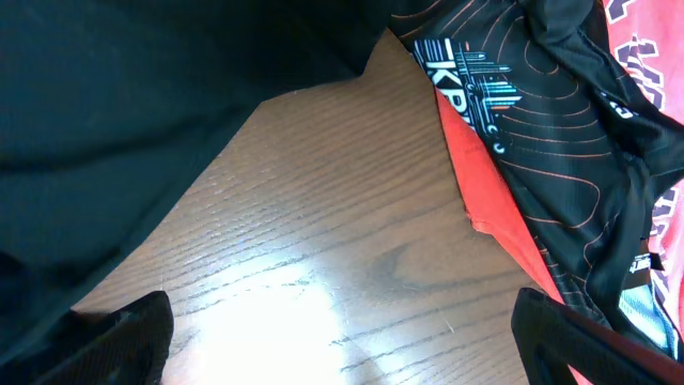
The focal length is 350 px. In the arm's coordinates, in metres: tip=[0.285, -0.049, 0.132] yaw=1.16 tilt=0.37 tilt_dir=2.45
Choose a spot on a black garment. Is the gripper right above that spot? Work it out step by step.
Black garment: pixel (585, 145)
Where the gripper would land: (316, 225)
Gap right in the image ≈ 0.156 m
Gap up in the image ≈ 0.054 m
Image right, in the arm's axes = (cos(yaw), sin(yaw)) = (cos(1.16), sin(1.16)) = (0.399, 0.917)
Image up, in the arm's axes = (-sin(yaw), cos(yaw)) = (-0.917, 0.399)
Move = gap right × image right + gap up × image up = 0.156 × (0.399, 0.917) + 0.054 × (-0.917, 0.399) = (0.013, 0.165) m
Goal = tip + move = (0.285, -0.049) + (0.013, 0.165) = (0.298, 0.116) m
Length of the move = √(0.013² + 0.165²) = 0.166 m
Lined up (within 0.02 m)? 0.166 ≥ 0.02, so no
